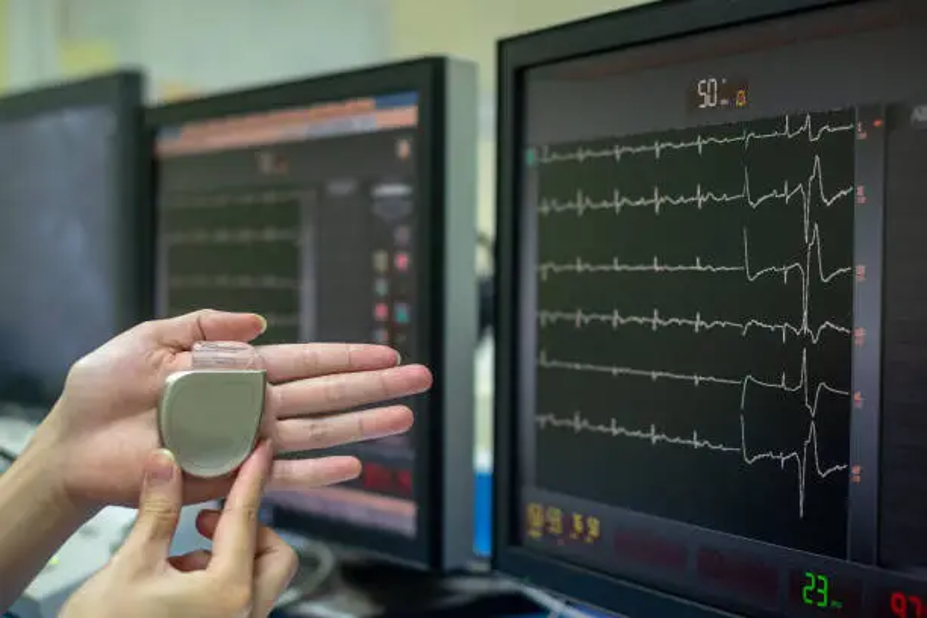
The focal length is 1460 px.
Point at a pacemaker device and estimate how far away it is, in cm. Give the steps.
Pixel: (214, 409)
Edge pixels: (193, 474), (235, 343)
Size in the image = √((235 − 193)² + (474 − 343)²) = 138 px
Actual size ≈ 6.5 cm
Distance = focal length × actual size / size in the image = 1460 × 6.5 / 138 = 68.8 cm
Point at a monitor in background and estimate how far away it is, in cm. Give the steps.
Pixel: (343, 268)
Edge pixels: (288, 87), (438, 568)
Size in the image = √((438 − 288)² + (568 − 87)²) = 504 px
Actual size ≈ 31.0 cm
Distance = focal length × actual size / size in the image = 1460 × 31.0 / 504 = 89.8 cm
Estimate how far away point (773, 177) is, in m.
0.701
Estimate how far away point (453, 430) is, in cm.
87.0
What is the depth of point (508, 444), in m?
0.819
